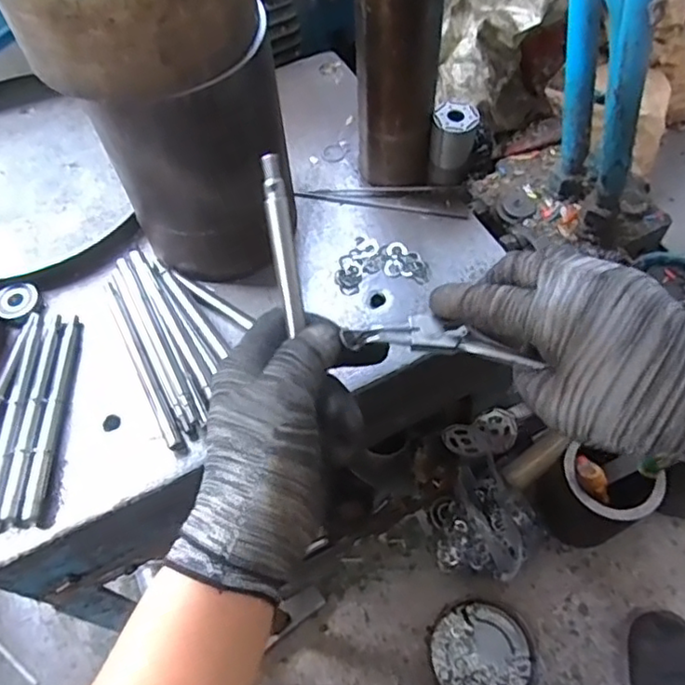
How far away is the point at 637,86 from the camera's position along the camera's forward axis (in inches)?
19.91

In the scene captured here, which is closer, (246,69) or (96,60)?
(96,60)

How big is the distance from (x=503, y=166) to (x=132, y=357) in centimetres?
46.9

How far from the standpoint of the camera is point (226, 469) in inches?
11.88

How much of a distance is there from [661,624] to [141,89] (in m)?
0.792

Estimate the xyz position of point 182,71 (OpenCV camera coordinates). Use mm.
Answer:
(-92, -156, 356)

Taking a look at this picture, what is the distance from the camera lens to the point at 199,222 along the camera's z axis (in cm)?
45.9

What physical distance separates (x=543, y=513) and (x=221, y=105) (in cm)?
67.5

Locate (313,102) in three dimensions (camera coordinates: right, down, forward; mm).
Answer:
(-30, -244, 631)

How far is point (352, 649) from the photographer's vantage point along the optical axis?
2.541ft

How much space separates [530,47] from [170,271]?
0.524m

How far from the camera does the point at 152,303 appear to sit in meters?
0.493

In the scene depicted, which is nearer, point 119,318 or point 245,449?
point 245,449

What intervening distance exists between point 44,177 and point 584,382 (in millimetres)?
502

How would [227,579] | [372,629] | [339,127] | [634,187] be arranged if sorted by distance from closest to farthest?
1. [227,579]
2. [339,127]
3. [634,187]
4. [372,629]

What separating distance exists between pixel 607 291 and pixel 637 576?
0.644 meters

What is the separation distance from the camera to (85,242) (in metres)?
0.528

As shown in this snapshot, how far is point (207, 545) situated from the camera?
0.955 ft

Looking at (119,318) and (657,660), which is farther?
(657,660)

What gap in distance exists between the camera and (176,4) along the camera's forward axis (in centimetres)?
32.5

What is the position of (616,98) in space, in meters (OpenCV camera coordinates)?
(0.230, -0.205, 0.520)

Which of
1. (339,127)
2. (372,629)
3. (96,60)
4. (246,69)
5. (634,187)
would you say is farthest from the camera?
(372,629)

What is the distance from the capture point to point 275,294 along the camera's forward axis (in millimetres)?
505
